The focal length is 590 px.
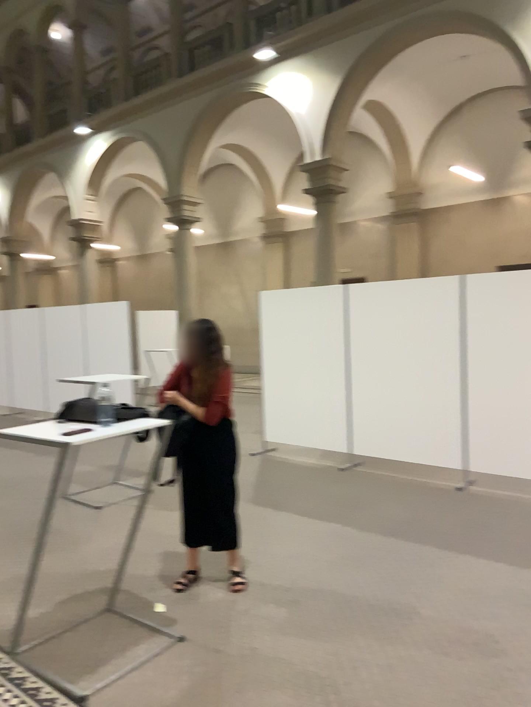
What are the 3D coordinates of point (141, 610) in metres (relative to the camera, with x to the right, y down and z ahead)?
(-0.66, 1.43, 3.18)

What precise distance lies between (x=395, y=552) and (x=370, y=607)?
2.54ft

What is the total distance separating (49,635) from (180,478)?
3.36ft

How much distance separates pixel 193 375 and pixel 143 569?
1.33 m

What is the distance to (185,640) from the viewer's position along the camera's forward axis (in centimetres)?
288

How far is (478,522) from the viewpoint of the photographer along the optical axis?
4383 millimetres

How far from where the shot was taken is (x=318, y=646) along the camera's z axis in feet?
9.19

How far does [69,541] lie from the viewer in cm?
420

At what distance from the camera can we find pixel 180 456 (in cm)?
337

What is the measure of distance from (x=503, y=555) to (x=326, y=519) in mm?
1281

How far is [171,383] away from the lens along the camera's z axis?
3.49m

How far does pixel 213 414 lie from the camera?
3312 millimetres

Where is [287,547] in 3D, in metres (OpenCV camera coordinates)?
(0.16, 1.37, 4.01)

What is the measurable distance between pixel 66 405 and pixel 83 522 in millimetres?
1937

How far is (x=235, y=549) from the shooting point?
354cm

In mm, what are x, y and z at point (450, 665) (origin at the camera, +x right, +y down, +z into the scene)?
(831, 1428, 2633)

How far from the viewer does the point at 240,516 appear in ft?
15.2
